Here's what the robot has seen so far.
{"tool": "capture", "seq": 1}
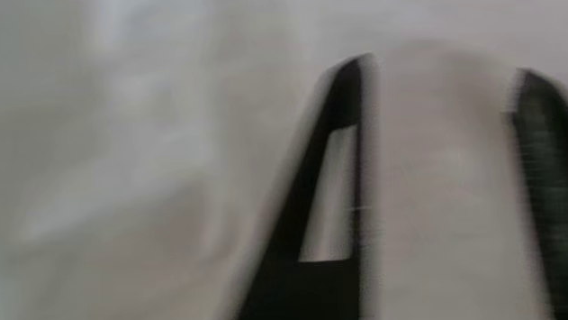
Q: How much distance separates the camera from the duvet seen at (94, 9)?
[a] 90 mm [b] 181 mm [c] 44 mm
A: [b]
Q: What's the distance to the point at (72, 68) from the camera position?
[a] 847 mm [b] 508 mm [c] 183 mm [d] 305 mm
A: [c]
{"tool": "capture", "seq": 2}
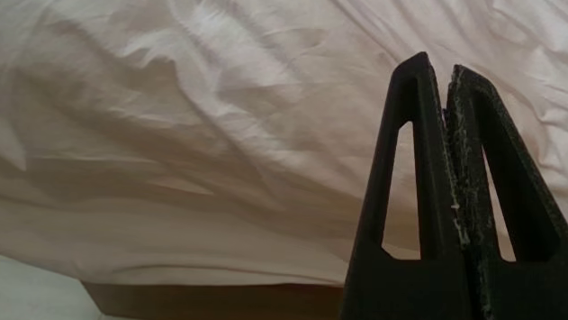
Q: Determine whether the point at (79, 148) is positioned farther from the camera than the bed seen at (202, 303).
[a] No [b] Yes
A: [a]
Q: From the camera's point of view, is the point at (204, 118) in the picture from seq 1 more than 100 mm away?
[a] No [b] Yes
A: [b]
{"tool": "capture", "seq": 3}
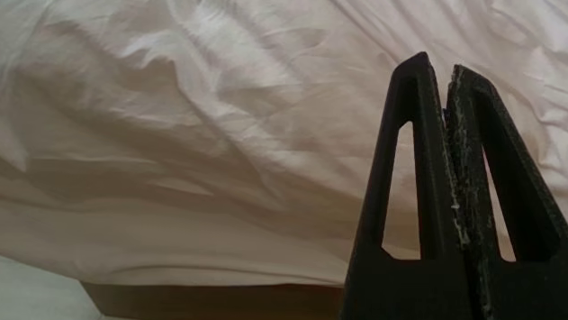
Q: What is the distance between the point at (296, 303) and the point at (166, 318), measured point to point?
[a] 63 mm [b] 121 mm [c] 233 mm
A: [c]
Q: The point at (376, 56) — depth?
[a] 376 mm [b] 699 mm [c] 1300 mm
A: [a]
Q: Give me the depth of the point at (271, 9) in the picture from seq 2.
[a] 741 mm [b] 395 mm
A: [b]
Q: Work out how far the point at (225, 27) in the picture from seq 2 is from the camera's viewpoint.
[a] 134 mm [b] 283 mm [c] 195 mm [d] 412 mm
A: [d]
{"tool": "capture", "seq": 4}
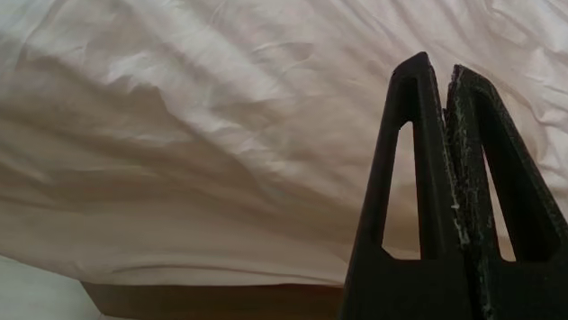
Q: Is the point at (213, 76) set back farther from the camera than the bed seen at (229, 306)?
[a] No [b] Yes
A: [a]
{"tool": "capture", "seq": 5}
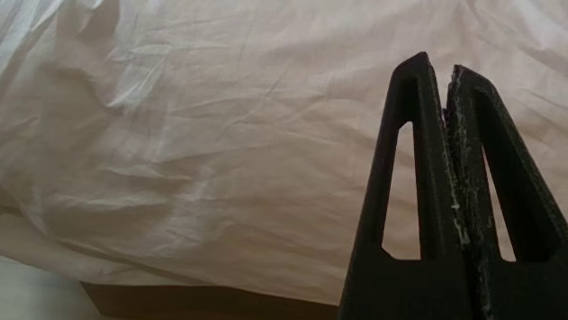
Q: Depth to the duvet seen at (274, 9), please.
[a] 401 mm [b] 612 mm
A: [a]
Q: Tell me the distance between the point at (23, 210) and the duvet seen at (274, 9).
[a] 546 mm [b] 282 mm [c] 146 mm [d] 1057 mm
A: [b]
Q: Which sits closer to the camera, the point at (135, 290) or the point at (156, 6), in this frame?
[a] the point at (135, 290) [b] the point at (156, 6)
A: [b]
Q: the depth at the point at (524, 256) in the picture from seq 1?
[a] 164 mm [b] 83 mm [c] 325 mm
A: [a]
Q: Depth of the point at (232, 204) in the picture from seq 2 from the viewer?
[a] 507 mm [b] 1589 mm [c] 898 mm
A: [a]
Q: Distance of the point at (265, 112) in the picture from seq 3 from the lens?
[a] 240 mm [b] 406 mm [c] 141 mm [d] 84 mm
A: [b]
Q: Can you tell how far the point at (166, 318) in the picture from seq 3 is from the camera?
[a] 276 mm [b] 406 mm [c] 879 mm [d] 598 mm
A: [c]
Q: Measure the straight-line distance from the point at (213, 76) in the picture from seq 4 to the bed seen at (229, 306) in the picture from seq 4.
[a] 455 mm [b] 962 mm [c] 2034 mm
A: [a]
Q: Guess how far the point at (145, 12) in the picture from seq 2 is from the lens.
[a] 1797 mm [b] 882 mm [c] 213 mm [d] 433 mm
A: [d]
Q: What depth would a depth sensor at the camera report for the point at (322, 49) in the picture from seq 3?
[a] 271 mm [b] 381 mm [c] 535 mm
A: [b]
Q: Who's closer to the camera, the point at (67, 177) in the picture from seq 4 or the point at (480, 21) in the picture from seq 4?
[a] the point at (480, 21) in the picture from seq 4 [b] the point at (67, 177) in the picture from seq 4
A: [a]
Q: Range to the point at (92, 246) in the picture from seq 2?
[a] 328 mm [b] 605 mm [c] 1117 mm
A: [b]
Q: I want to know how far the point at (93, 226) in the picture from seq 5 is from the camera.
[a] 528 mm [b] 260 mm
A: [a]
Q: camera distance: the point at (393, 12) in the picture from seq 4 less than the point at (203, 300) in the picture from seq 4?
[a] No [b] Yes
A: [b]
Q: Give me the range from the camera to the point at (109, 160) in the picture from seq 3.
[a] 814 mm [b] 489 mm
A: [b]
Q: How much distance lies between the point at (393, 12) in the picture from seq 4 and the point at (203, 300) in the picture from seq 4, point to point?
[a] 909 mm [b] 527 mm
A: [b]
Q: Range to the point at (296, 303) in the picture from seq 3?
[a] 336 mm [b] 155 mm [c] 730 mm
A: [c]
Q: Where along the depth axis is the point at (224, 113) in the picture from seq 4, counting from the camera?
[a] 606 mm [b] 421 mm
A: [b]
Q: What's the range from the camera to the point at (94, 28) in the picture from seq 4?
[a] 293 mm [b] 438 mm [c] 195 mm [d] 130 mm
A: [b]
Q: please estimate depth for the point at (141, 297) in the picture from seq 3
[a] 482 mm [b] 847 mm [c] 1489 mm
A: [b]
